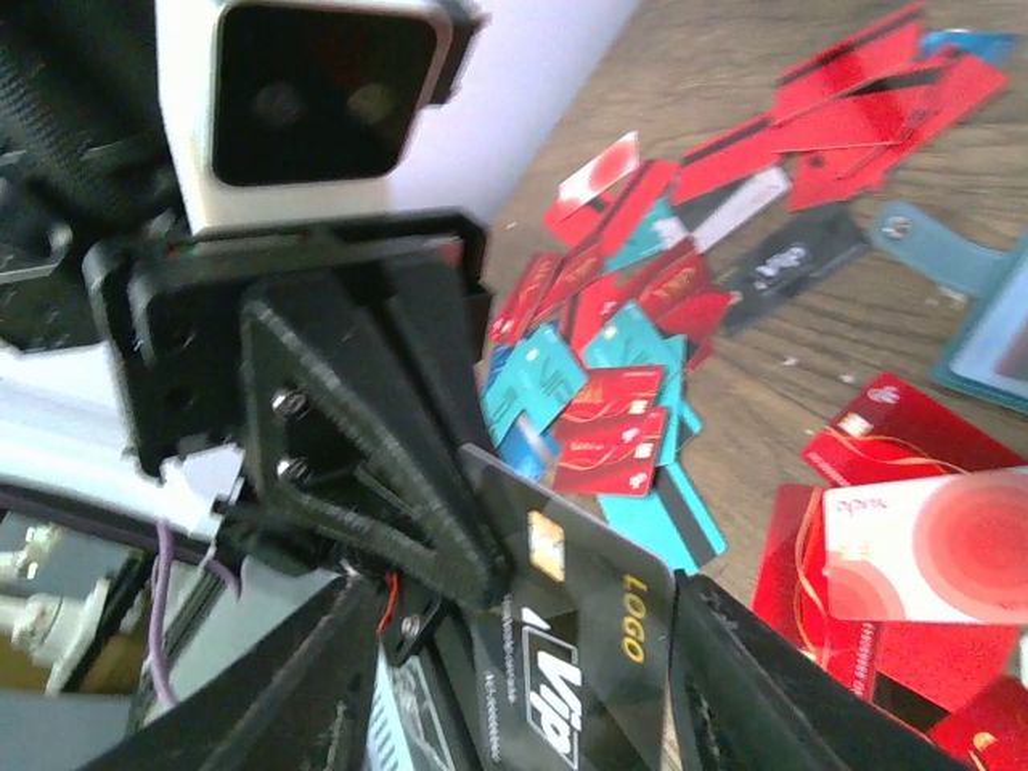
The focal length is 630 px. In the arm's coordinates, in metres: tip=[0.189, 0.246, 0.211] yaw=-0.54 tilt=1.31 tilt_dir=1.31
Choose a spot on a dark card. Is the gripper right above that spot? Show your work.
Dark card: pixel (819, 240)
Spot straight below the gripper: (589, 639)
Offset right in the picture ≈ 0.041 m
Offset up in the picture ≈ 0.252 m
Picture right, in the arm's axes = (cos(yaw), sin(yaw)) = (cos(-0.54), sin(-0.54)) = (0.858, -0.514)
Picture up, in the arm's axes = (-sin(yaw), cos(yaw)) = (0.514, 0.858)
Move = offset right × picture right + offset up × picture up = 0.041 × (0.858, -0.514) + 0.252 × (0.514, 0.858) = (0.165, 0.195) m
Goal = tip + move = (0.189, 0.246) + (0.165, 0.195) = (0.354, 0.441) m
Distance to move = √(0.165² + 0.195²) = 0.255 m
Lined up (within 0.02 m)? 0.255 ≥ 0.02, so no
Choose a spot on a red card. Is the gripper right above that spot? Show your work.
Red card: pixel (607, 461)
Spot straight below the gripper: (589, 639)
Offset right in the picture ≈ -0.119 m, ignoring height (the point only appears right of the landing spot because of the viewpoint)
Offset up in the picture ≈ 0.189 m
Picture right, in the arm's axes = (cos(yaw), sin(yaw)) = (cos(-0.54), sin(-0.54)) = (0.858, -0.514)
Picture up, in the arm's axes = (-sin(yaw), cos(yaw)) = (0.514, 0.858)
Move = offset right × picture right + offset up × picture up = -0.119 × (0.858, -0.514) + 0.189 × (0.514, 0.858) = (-0.005, 0.223) m
Goal = tip + move = (0.189, 0.246) + (-0.005, 0.223) = (0.184, 0.469) m
Distance to move = √((-0.005)² + 0.223²) = 0.223 m
Lined up (within 0.02 m)? 0.223 ≥ 0.02, so no
